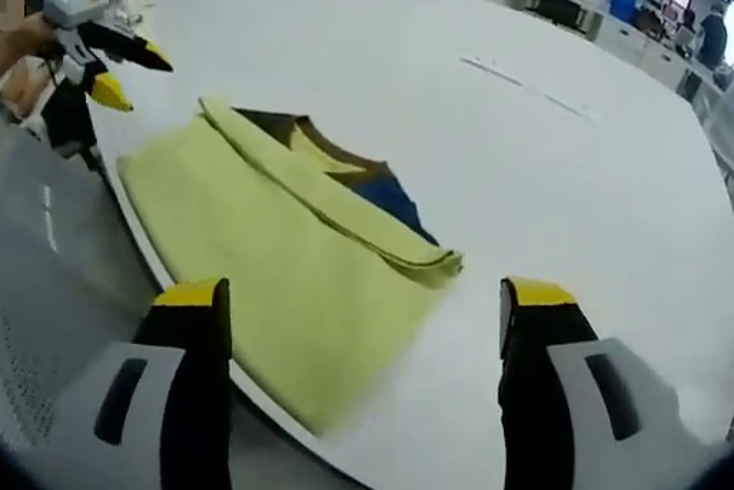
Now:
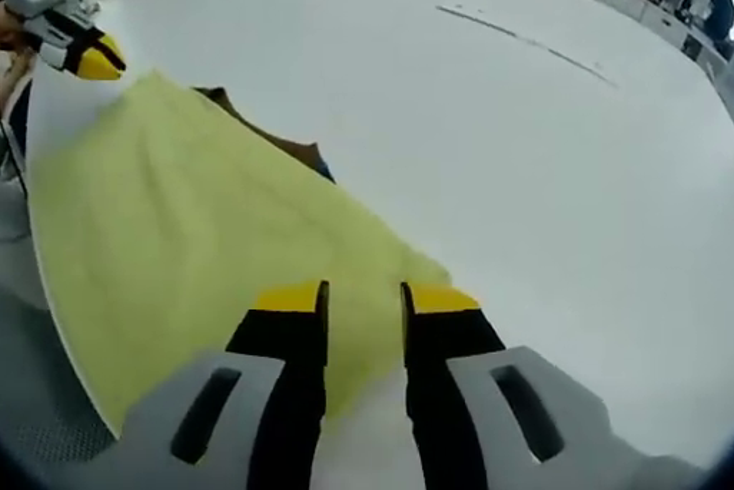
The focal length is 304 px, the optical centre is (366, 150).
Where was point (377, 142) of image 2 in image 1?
[424, 163]
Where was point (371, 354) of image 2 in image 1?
[431, 285]
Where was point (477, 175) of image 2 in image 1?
[488, 186]
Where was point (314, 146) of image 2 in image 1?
[384, 163]
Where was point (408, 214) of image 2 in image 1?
[447, 207]
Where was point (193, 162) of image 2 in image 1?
[296, 169]
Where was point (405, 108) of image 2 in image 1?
[441, 141]
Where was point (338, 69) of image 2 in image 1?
[392, 109]
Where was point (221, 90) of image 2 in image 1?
[306, 118]
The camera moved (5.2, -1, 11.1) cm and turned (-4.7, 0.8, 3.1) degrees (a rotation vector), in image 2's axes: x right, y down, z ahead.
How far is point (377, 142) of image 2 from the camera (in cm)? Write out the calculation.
In image 1: (424, 163)
Lens distortion: small
Without the rotation = (424, 163) rotated by (4.7, -0.8, -3.1) degrees = (420, 135)
Parallax in x = 420 − 377 = 43 px
Pixels from centre = 420 − 366 = 54 px
Depth = (focal length × move right − pixels from centre × move ahead) / parallax = (304 × 5.2 − 54 × 11.1) / 43 = (1580.8 − 599.4) / 43 = 981.4 / 43 = 22.8 cm
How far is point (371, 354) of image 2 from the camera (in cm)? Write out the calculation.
In image 1: (431, 285)
Lens distortion: too large to triangulate
Depth ≈ 12.1 cm
